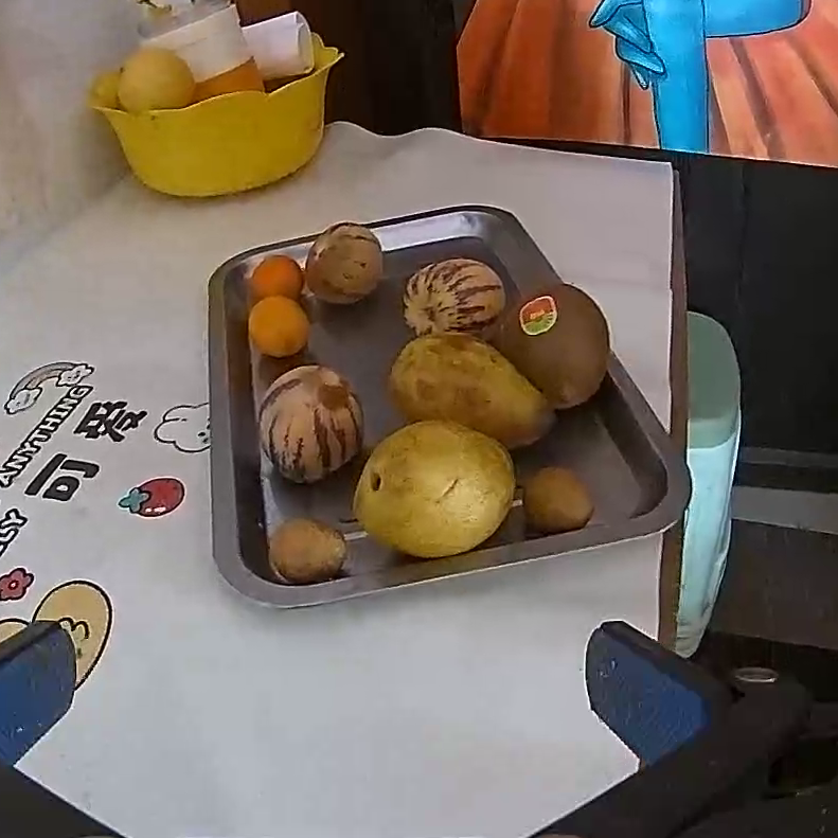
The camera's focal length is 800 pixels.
Straight-line distance, the metal tray @ (612, 441) to the striped fruit @ (311, 412): 14.1 cm.
Measured across, the striped fruit @ (311, 412) comes to 4.8 cm.
The yellow bowl is at a depth of 57.5 cm.
